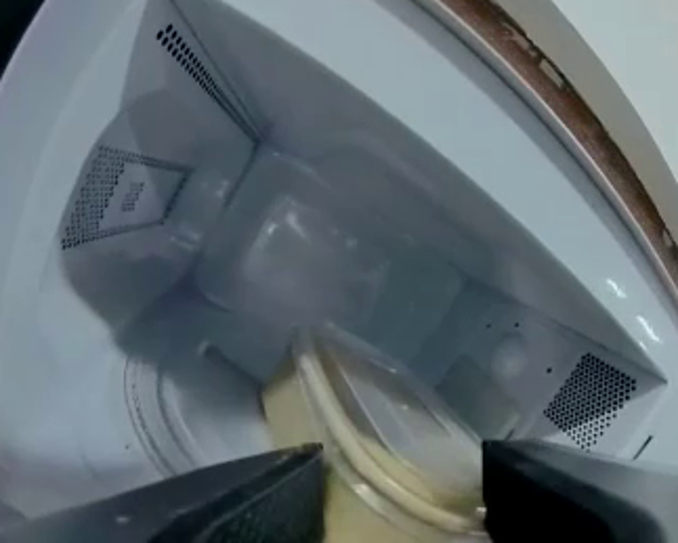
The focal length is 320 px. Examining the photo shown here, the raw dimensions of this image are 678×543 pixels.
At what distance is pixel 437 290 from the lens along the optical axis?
0.366 metres

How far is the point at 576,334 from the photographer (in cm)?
19.4

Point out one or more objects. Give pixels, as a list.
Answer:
- container (355,430)
- microwave (116,110)

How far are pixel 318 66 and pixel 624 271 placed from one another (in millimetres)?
128

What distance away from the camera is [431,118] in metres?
0.076

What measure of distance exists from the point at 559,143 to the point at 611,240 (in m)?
0.043

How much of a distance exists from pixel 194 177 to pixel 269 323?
17.3 centimetres

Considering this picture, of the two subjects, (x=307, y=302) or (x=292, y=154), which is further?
(x=307, y=302)

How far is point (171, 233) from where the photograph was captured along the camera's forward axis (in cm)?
27.9

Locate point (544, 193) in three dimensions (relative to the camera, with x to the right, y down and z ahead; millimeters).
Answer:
(62, -25, 83)

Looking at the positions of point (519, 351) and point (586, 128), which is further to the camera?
point (586, 128)

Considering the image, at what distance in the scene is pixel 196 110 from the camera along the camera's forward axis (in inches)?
5.96

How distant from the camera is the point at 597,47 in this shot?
14.28 inches

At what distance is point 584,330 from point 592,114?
0.603m

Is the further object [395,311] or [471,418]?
[395,311]

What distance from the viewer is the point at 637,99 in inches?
15.26

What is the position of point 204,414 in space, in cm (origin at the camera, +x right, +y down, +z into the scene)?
(-8.3, 8.4, 17.8)

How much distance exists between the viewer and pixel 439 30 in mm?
70
